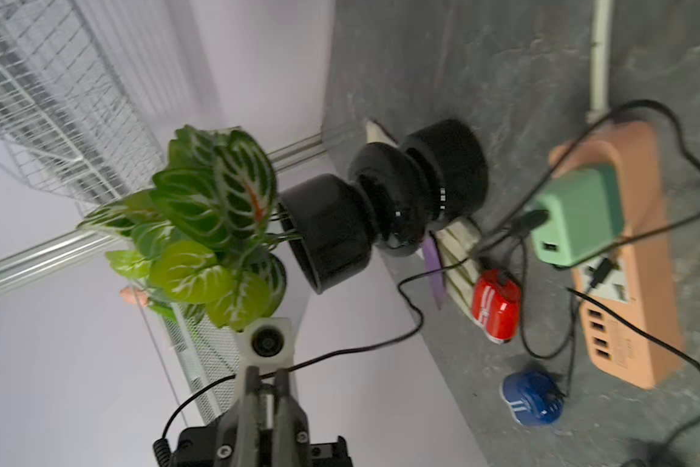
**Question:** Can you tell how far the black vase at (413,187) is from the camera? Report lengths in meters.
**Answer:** 0.344 meters.

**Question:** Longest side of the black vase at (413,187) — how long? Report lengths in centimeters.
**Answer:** About 17.7 centimeters, I think.

